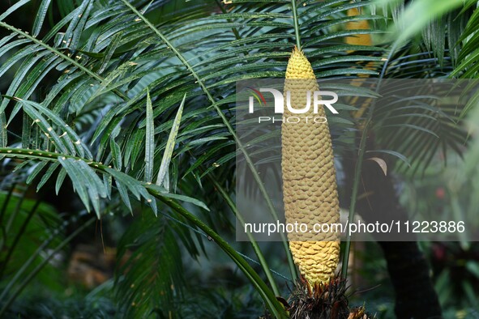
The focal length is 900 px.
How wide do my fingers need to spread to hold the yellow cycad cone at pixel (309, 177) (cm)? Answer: 10cm
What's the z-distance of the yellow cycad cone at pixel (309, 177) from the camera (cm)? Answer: 169cm
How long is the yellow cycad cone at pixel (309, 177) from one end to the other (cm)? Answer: 44cm
